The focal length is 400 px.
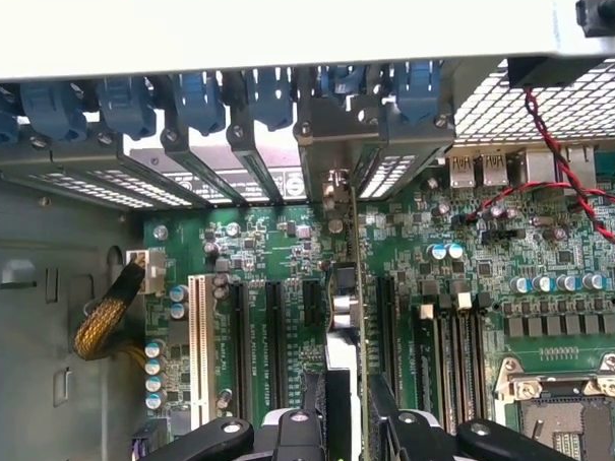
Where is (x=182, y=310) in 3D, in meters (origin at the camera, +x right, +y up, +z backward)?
(-0.068, -0.044, -0.219)

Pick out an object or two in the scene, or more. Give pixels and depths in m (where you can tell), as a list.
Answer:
- yellow braided cable (106, 315)
- red-black wire (550, 142)
- motherboard (476, 252): 0.223 m
- gpu (346, 304)

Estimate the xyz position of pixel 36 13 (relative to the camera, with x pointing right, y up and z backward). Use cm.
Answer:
(-5.5, 4.4, -8.1)

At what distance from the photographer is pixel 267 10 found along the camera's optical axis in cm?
8.0

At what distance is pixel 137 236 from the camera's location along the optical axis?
23.7cm

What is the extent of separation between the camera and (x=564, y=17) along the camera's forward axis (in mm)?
80

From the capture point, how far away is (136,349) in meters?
0.22

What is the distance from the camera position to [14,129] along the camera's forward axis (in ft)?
0.38

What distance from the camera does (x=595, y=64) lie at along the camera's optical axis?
0.09 m

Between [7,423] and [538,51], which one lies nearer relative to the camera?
[538,51]

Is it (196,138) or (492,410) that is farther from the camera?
(492,410)

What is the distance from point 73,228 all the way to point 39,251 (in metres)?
0.02

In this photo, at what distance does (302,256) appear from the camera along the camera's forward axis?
226 mm

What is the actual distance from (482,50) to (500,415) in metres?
0.20

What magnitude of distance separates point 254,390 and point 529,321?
0.510 feet

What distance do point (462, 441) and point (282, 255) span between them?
0.478 feet

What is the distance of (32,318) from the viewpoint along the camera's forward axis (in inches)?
5.90

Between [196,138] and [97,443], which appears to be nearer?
[196,138]
